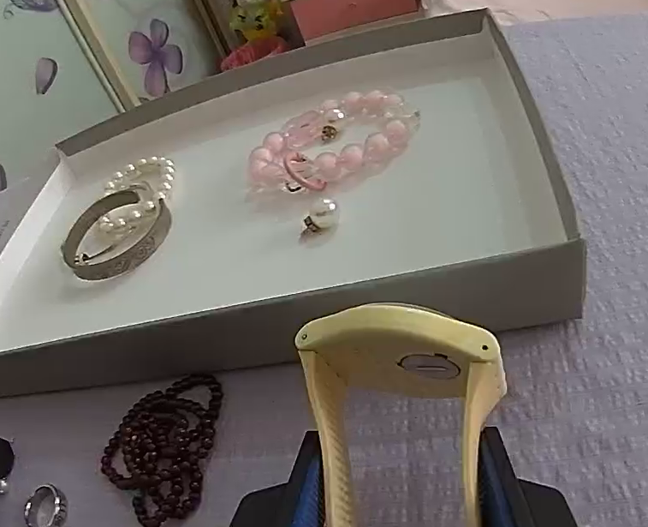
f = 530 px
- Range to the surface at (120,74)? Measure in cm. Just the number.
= 143.0
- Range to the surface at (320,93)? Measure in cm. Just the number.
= 31.3
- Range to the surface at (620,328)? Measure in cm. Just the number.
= 14.5
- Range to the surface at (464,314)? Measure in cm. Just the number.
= 15.2
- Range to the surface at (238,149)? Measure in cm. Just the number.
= 30.7
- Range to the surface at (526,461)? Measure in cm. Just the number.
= 12.9
